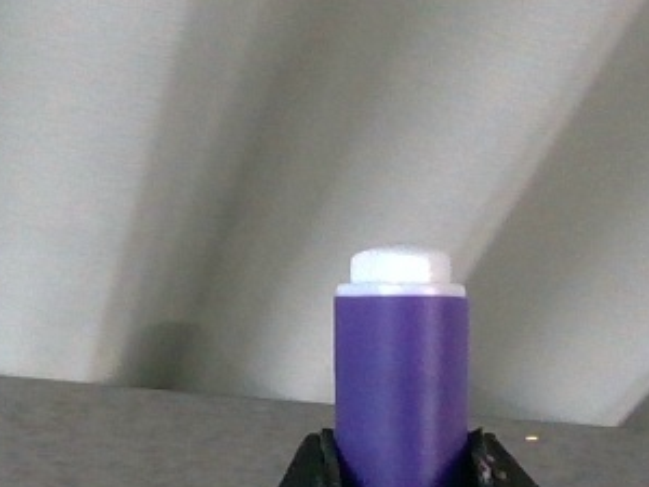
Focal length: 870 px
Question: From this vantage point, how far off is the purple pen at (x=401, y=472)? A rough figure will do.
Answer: The purple pen at (x=401, y=472) sits about 3 inches away.

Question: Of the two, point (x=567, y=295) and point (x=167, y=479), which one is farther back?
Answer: I'd go with point (x=567, y=295).

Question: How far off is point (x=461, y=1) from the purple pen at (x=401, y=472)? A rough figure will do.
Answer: About 10 inches apart.

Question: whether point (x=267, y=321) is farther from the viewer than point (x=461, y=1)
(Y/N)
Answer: Y.

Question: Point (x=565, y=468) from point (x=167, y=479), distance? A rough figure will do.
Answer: 9 inches or so.

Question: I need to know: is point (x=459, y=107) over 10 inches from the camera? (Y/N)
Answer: Y.

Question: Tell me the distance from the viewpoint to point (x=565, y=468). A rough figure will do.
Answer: Roughly 18 inches from the viewpoint.

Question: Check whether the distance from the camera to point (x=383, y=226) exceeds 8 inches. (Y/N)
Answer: Y.

